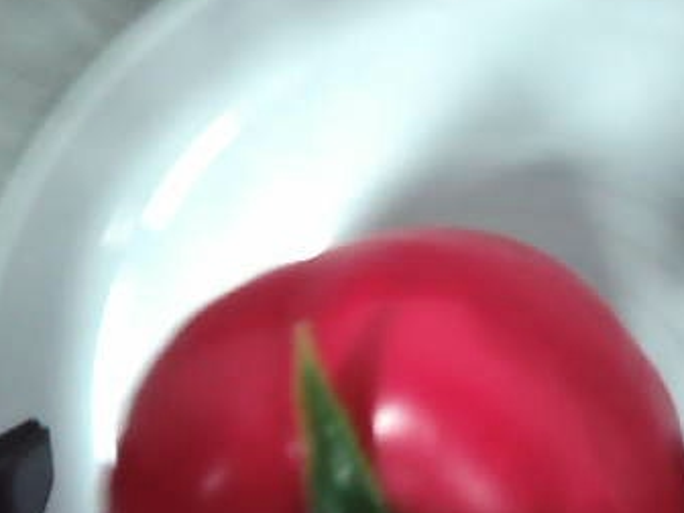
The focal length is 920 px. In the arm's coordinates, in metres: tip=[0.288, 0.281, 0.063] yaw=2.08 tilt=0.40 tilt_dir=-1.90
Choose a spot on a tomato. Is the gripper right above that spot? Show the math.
Tomato: at (404, 489)
Spot straight below the gripper: (394, 447)
Offset right in the image ≈ 0.009 m
Offset up in the image ≈ 0.005 m (measured in the arm's xy plane; from this camera angle, the point appears below the landing spot)
Image right, in the arm's axes = (cos(yaw), sin(yaw)) = (cos(2.08), sin(2.08)) = (-0.487, 0.873)
Image up, in the arm's axes = (-sin(yaw), cos(yaw)) = (-0.873, -0.487)
Move = offset right × image right + offset up × image up = 0.009 × (-0.487, 0.873) + 0.005 × (-0.873, -0.487) = (-0.009, 0.005) m
Target = tip + move = (0.288, 0.281) + (-0.009, 0.005) = (0.279, 0.286) m
Length of the move = √((-0.009)² + 0.005²) = 0.010 m
Lined up (within 0.02 m)? 0.010 < 0.02, so yes
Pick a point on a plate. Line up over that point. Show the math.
Plate: at (648, 86)
Spot straight below the gripper: (394, 447)
Offset right in the image ≈ 0.031 m
Offset up in the image ≈ 0.051 m
Image right, in the arm's axes = (cos(yaw), sin(yaw)) = (cos(2.08), sin(2.08)) = (-0.487, 0.873)
Image up, in the arm's axes = (-sin(yaw), cos(yaw)) = (-0.873, -0.487)
Move = offset right × image right + offset up × image up = 0.031 × (-0.487, 0.873) + 0.051 × (-0.873, -0.487) = (-0.060, 0.002) m
Target = tip + move = (0.288, 0.281) + (-0.060, 0.002) = (0.228, 0.283) m
Length of the move = √((-0.060)² + 0.002²) = 0.060 m
Lined up to begin with (within 0.02 m)? 0.060 ≥ 0.02, so no
